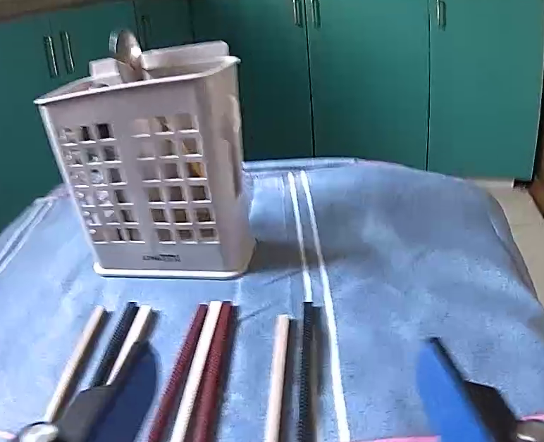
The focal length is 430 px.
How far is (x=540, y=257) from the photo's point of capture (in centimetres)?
110.3

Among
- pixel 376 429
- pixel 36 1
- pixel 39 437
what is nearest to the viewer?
pixel 39 437

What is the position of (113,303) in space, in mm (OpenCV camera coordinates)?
(-124, 64, 319)

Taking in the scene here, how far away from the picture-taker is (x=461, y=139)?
1.44 meters

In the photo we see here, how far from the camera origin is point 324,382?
237 mm

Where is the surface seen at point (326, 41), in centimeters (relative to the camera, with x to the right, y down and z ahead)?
(18.4, -61.9, 140.1)

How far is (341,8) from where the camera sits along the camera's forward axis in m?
1.33

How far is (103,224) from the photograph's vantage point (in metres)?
0.33

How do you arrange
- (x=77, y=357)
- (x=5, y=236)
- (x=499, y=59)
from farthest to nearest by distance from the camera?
(x=499, y=59)
(x=5, y=236)
(x=77, y=357)

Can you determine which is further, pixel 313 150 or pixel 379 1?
pixel 313 150

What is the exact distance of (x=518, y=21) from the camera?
46.24 inches

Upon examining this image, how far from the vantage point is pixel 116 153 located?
0.962 feet

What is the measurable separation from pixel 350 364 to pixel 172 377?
0.11m

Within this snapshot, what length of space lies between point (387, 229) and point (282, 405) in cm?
19.1

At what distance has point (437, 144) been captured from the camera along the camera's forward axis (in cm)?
148.0

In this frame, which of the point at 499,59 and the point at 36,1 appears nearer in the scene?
the point at 36,1

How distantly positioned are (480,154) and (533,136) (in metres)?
0.22

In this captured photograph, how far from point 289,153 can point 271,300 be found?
54.43 inches

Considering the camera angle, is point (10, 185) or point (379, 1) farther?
point (379, 1)

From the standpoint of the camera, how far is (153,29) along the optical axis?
4.051 ft

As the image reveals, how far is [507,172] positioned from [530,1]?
2.118 feet

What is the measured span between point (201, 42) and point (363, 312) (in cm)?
145.9

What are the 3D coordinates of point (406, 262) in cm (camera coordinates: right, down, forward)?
(10.3, 3.1, 32.3)
